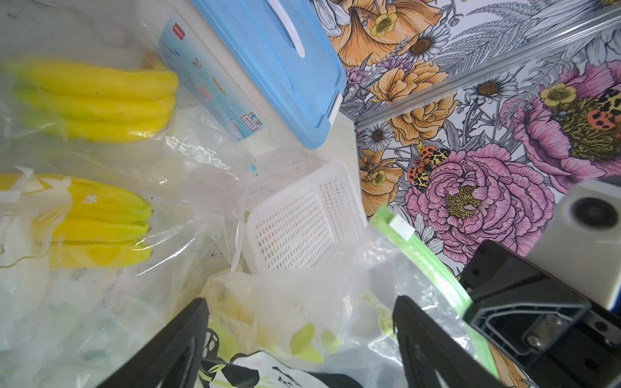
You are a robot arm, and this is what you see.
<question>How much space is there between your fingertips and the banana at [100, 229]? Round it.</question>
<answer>I estimate 23 cm.</answer>
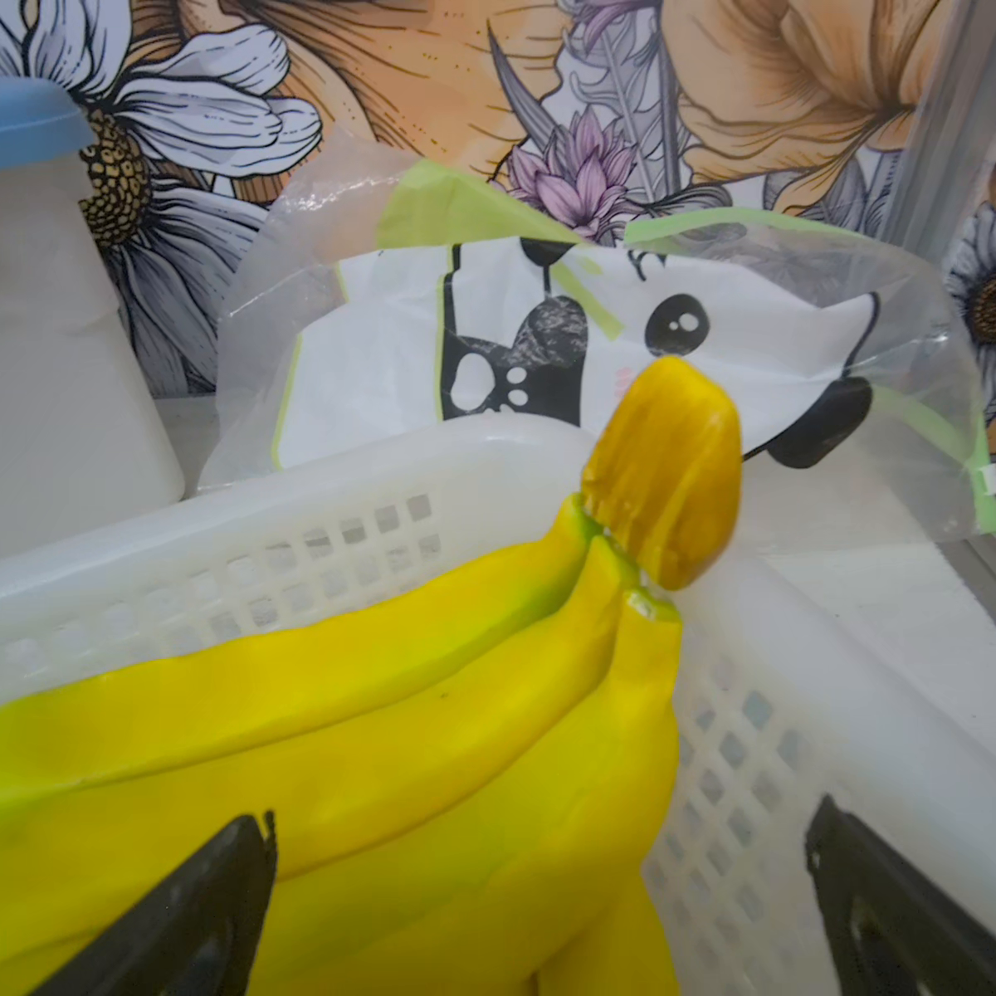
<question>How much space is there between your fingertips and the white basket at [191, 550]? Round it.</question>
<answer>I estimate 13 cm.</answer>
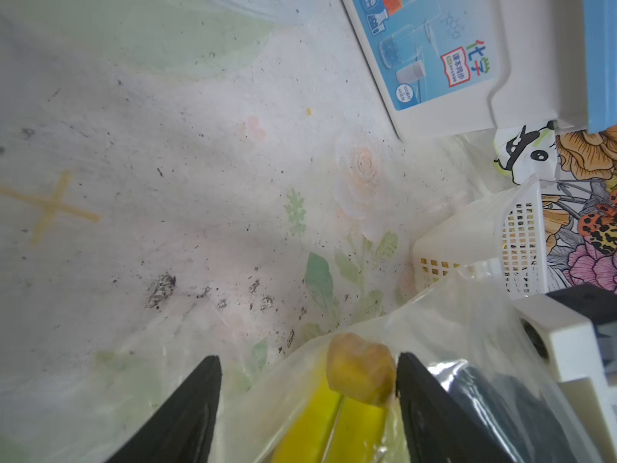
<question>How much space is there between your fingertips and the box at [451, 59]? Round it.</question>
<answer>I estimate 27 cm.</answer>
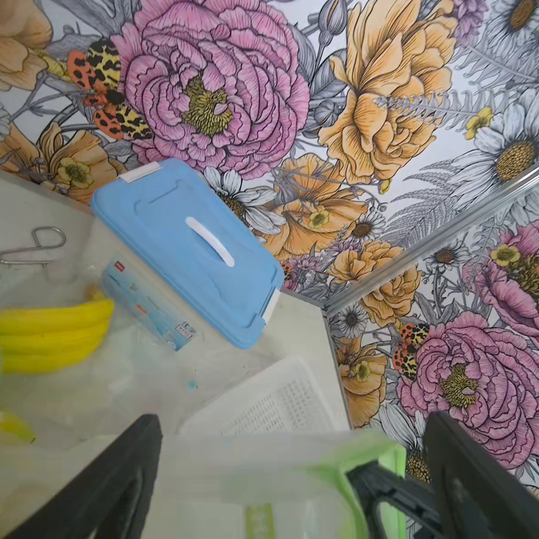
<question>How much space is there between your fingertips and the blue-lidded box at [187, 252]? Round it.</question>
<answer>I estimate 44 cm.</answer>
